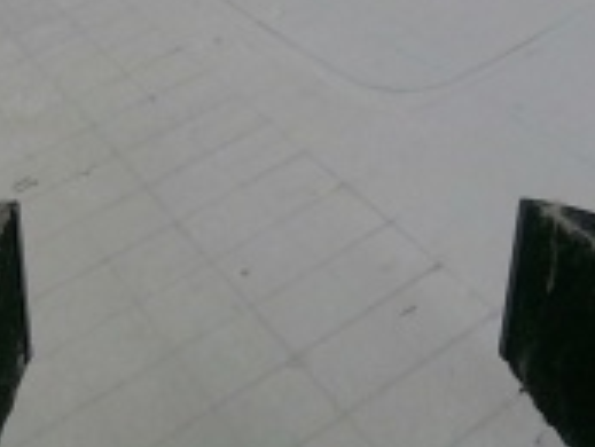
Is pixel (101, 15) set back farther from the camera than pixel (400, 159)? Format: JSON
Answer:
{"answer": true}
Which is closer: pixel (452, 194), pixel (5, 80)? Format: JSON
Answer:
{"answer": "pixel (452, 194)"}
Check if pixel (15, 166) is closer to camera than pixel (400, 287). Format: JSON
Answer:
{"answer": false}
what is distance of pixel (441, 122) to the camera
Measure in millimeters. Format: JSON
Answer:
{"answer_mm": 245}
